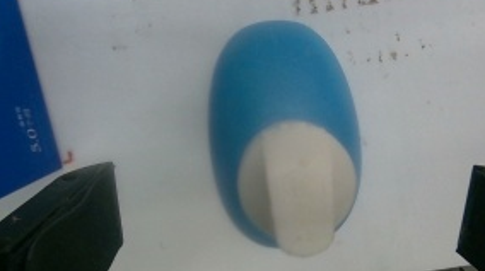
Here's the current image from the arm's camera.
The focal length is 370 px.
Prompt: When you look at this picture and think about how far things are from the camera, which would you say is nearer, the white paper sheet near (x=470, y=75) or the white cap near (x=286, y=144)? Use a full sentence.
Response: Comparing the white paper sheet near (x=470, y=75) with the white cap near (x=286, y=144), the nearer to the camera is the white cap.

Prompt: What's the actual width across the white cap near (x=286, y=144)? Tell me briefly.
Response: The width of the white cap near (x=286, y=144) is 3.2 centimeters.

